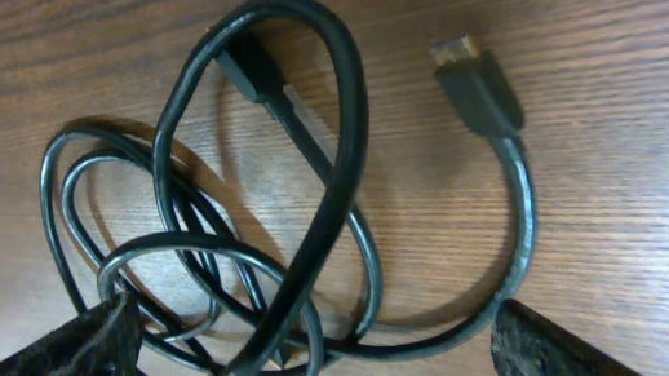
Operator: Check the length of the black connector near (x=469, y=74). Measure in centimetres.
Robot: ~2.7 centimetres
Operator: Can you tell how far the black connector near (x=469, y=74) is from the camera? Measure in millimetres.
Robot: ~96 millimetres
